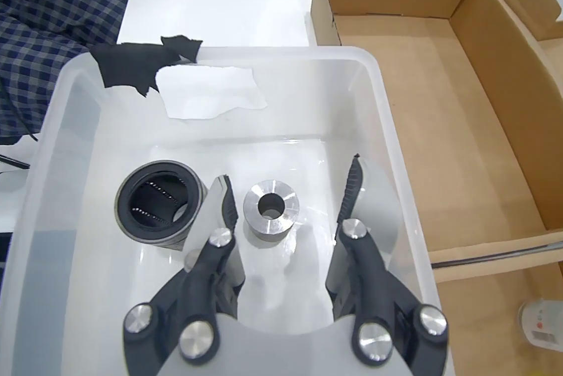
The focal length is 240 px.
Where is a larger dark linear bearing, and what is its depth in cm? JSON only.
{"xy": [159, 199], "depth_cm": 17.1}
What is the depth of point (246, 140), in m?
0.24
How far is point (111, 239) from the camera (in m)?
0.19
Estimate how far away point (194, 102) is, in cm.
18.3
